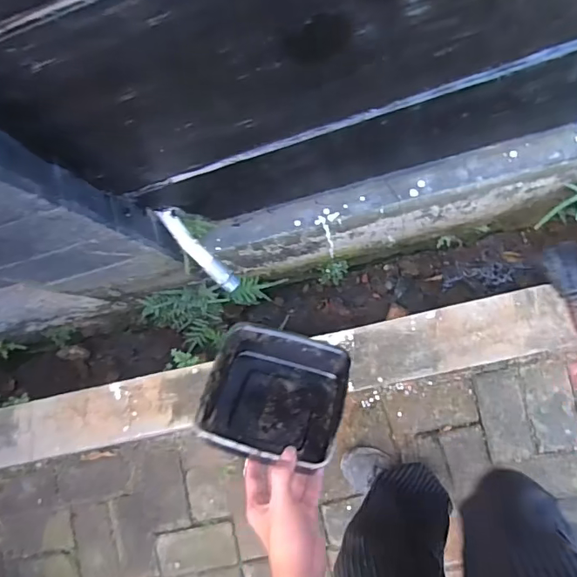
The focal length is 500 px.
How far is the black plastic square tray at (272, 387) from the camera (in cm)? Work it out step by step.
Endpoints: (207, 379), (343, 414)
Real size ≈ 16.9 cm
Size in pixels = √((343 - 207)² + (414 - 379)²) = 140 px
Depth = focal length · real size / size in pixels = 500 · 16.9 / 140 = 60.4 cm
